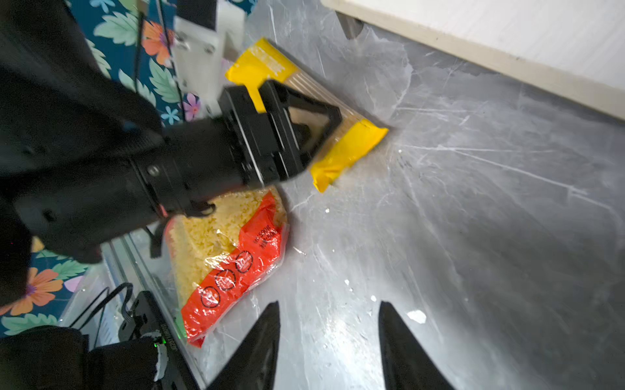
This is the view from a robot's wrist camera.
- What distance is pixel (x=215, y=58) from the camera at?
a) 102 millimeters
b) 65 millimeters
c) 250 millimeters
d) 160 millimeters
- d
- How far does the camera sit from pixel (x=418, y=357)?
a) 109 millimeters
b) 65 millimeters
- b
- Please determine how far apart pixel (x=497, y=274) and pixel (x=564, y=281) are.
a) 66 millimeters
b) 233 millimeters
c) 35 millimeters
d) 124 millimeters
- c
